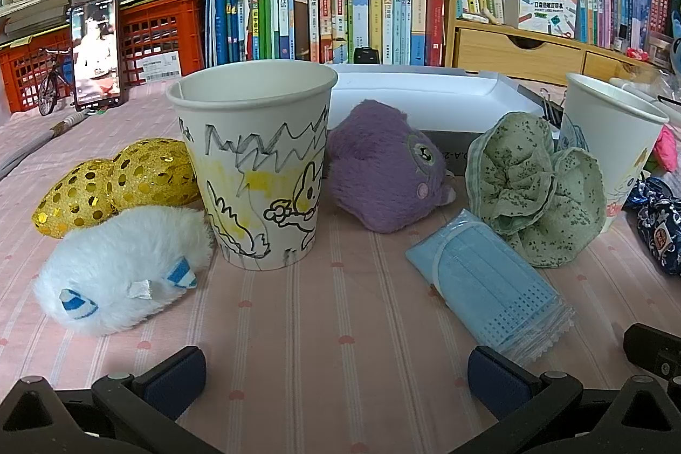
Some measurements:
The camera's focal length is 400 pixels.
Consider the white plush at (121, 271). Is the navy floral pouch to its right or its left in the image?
right

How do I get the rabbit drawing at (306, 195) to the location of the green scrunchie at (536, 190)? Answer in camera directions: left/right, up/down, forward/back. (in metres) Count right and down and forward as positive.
[0.114, -0.006, 0.007]

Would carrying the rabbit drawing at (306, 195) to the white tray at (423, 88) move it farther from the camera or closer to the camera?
farther

